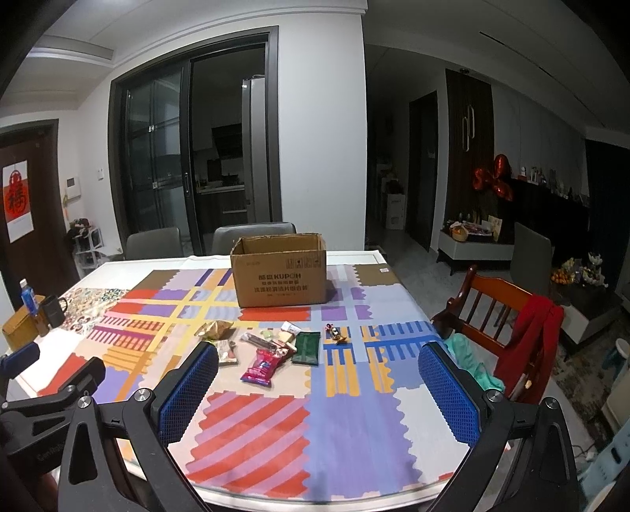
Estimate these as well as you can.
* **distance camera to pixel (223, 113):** 2.98 m
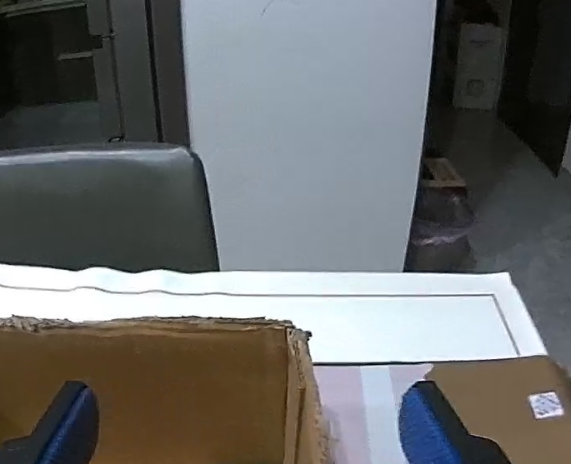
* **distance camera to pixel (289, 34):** 1.14 m
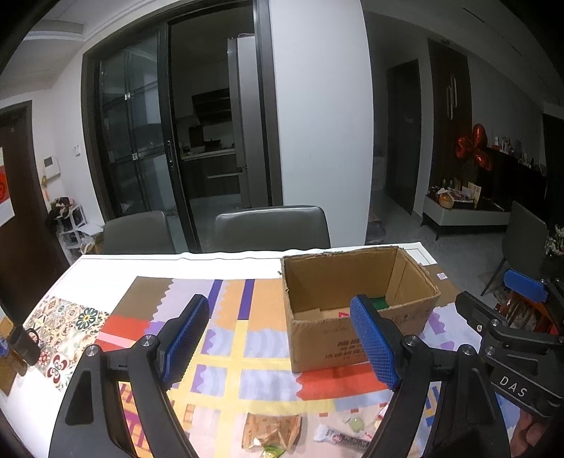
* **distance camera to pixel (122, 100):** 1.08 m
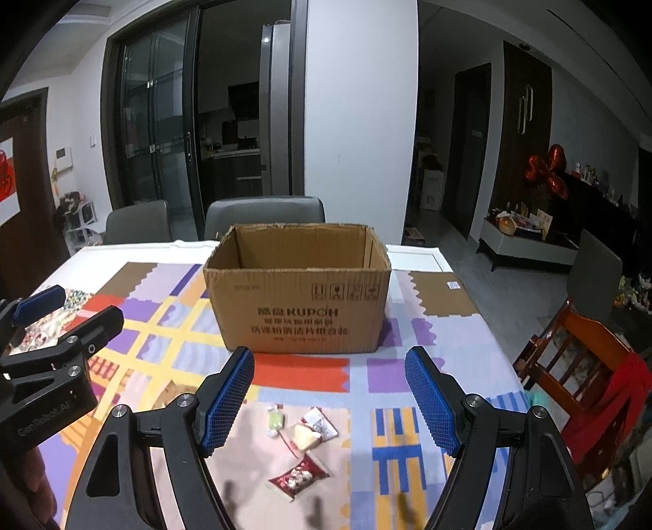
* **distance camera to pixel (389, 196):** 1.37 m
